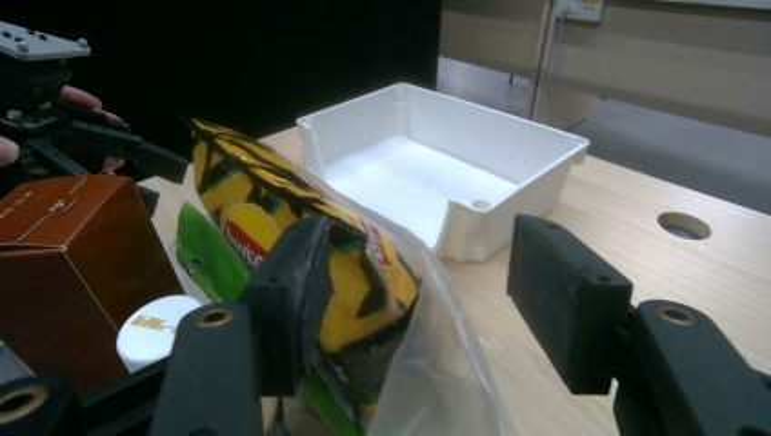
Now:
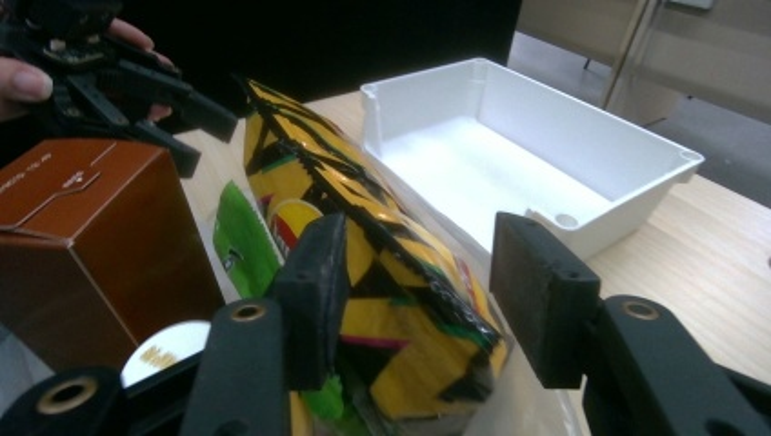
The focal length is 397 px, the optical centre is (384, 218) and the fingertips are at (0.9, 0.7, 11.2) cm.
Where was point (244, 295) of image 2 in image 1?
[210, 293]
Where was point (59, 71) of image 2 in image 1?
[18, 137]
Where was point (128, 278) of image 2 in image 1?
[110, 289]
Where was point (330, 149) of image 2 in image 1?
[264, 161]
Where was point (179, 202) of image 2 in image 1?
[145, 222]
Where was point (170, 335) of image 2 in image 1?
[154, 306]
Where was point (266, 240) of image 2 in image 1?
[223, 243]
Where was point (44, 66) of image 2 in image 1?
[5, 134]
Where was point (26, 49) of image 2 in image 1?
out of view
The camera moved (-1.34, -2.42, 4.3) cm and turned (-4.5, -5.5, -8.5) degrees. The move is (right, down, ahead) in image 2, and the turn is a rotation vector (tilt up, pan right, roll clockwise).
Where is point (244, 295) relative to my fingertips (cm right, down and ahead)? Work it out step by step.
Match in image 1: (210, 293)
Lens distortion: small
Without the rotation = (210, 293) rotated by (4.5, 5.5, 8.5) degrees = (249, 237)
Shift in y = 237 - 295 = -58 px
Pixels from centre = 237 - 218 = 19 px
Depth = (focal length * move down - pixels from centre * move ahead) / shift = (397 * (-2.42) - 19 * 4.3) / (-58) = (-960.74 - 81.7) / (-58) = -1042.44 / (-58) = 18.0 cm
Right of the camera = (x - centre x) * depth / focal length = (244 - 384) * 18.0 / 397 = -6.3 cm
Down from the camera = (y - centre y) * depth / focal length = (295 - 218) * 18.0 / 397 = 3.5 cm
From the fingertips = (right, down, depth) - fingertips = (-6.3, 3.5, 18.0) - (0.9, 0.7, 11.2) = (-7.2, 2.8, 6.8) cm
Between the fingers? no
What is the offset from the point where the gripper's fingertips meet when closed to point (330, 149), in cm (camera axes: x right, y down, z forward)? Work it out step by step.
Match in image 1: (264, 161)
Lens distortion: small
Without the rotation = (264, 161) rotated by (4.5, 5.5, 8.5) degrees = (315, 116)
Shift in y = 116 - 149 = -33 px
Pixels from centre = 116 - 218 = -102 px
Depth = (focal length * move down - pixels from centre * move ahead) / shift = (397 * (-2.42) - (-102) * 4.3) / (-33) = (-960.74 - (-438.6)) / (-33) = -522.14 / (-33) = 15.8 cm
Right of the camera = (x - centre x) * depth / focal length = (330 - 384) * 15.8 / 397 = -2.1 cm
Down from the camera = (y - centre y) * depth / focal length = (149 - 218) * 15.8 / 397 = -2.7 cm
From the fingertips = (right, down, depth) - fingertips = (-2.1, -2.7, 15.8) - (0.9, 0.7, 11.2) = (-3.0, -3.4, 4.6) cm
Between the fingers? no
